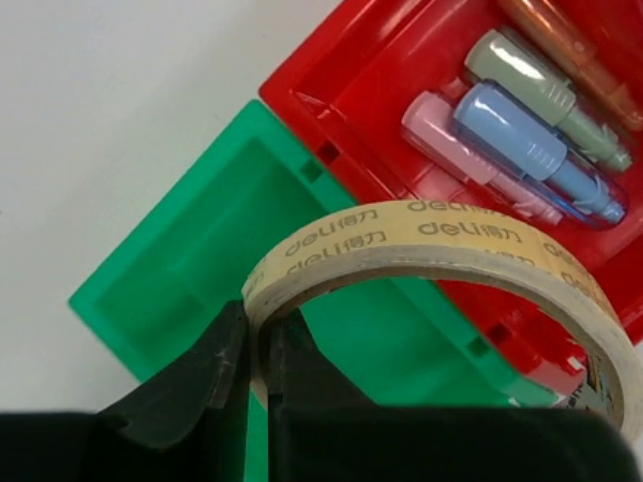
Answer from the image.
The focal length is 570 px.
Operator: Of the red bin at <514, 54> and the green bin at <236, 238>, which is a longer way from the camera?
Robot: green bin
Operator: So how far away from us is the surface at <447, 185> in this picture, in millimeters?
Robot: 265
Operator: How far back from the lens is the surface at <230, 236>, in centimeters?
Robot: 28.7
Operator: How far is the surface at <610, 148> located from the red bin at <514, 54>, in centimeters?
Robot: 5.6
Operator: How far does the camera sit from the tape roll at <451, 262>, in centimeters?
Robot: 11.1
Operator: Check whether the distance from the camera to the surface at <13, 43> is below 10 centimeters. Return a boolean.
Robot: False
